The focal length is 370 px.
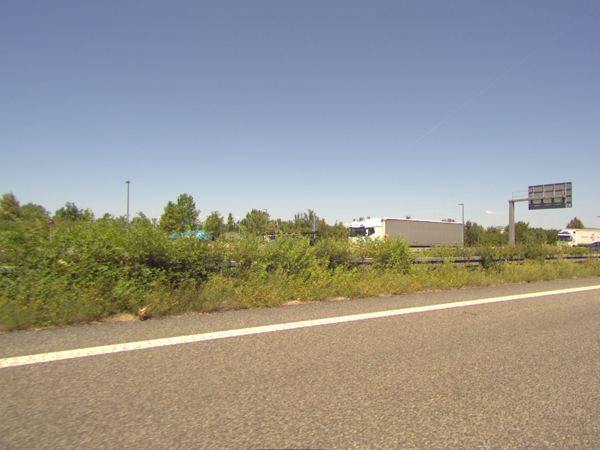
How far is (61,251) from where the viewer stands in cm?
651

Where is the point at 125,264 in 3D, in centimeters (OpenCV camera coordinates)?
(-325, 71, 680)

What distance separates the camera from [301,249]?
351 inches

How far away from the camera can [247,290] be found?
7.21m

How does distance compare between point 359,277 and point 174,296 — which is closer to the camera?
point 174,296

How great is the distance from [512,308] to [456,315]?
1484 mm

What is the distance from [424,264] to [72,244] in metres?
9.03

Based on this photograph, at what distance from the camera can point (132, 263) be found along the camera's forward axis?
6.88 m

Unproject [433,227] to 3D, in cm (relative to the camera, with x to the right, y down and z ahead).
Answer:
(1638, 29, 4562)

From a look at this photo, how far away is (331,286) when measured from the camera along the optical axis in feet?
26.7

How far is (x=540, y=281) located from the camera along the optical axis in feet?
37.5

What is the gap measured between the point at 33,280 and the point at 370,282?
6.65m

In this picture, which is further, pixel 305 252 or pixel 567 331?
pixel 305 252

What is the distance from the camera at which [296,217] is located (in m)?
62.5

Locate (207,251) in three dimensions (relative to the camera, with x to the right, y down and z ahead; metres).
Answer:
(-1.95, 0.54, 7.71)

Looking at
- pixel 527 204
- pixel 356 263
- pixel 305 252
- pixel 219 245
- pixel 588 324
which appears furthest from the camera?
pixel 527 204

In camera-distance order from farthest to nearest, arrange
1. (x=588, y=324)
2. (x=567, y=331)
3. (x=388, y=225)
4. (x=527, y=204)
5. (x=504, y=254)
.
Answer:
(x=527, y=204) > (x=388, y=225) > (x=504, y=254) > (x=588, y=324) > (x=567, y=331)

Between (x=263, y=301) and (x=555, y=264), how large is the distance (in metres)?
12.0

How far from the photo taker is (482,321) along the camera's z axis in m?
6.22

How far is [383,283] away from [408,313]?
2465 millimetres

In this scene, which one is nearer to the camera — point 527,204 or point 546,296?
point 546,296

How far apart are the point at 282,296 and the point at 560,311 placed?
531cm

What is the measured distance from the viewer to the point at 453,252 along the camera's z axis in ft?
40.3
